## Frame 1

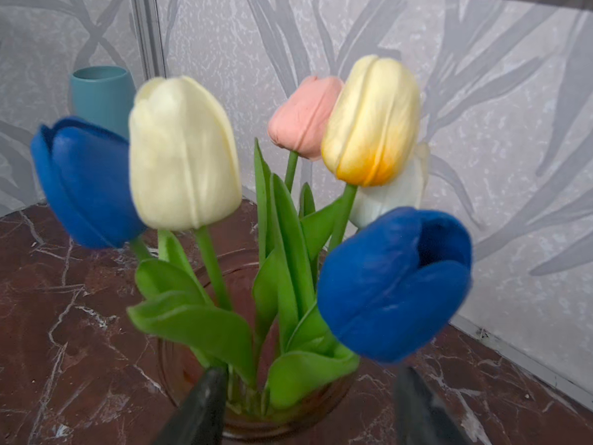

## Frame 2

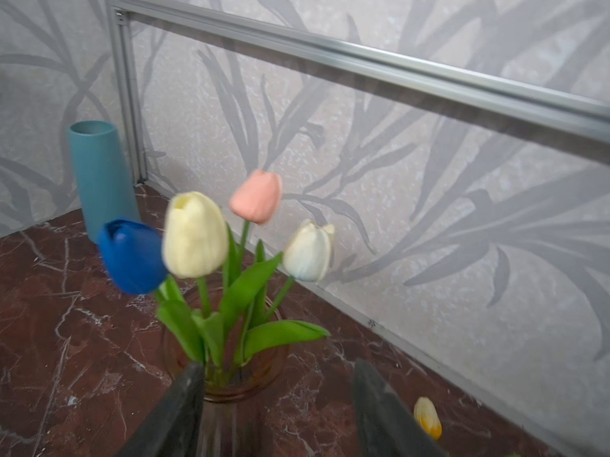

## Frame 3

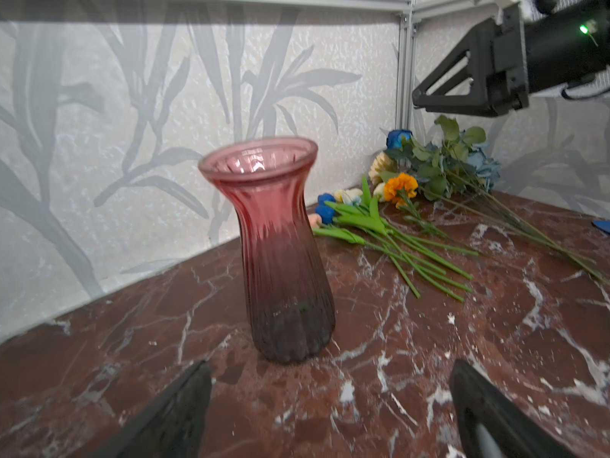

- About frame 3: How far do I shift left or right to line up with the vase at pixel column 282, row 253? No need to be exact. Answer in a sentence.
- Measured left/right from the fingertips, the vase at pixel column 282, row 253 sits 4 centimetres to the left.
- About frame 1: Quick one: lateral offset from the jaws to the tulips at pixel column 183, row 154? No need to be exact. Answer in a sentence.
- The lateral move that lines the hand up with the tulips at pixel column 183, row 154 is 3 centimetres to the left.
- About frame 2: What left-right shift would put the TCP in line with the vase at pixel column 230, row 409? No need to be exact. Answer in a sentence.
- The TCP must translate sideways to align with the vase at pixel column 230, row 409, by 4 centimetres to the left.
